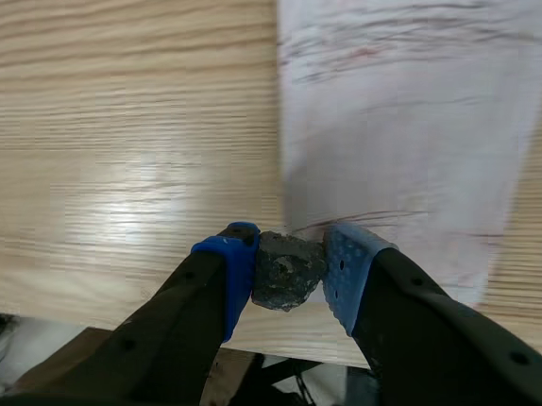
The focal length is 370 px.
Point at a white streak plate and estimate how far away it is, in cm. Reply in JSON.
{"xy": [397, 122], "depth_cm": 9.5}
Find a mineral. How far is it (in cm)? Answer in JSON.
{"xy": [286, 270], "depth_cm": 12.7}
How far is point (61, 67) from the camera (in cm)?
12.5
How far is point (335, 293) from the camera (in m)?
0.125
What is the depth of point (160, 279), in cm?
16.4
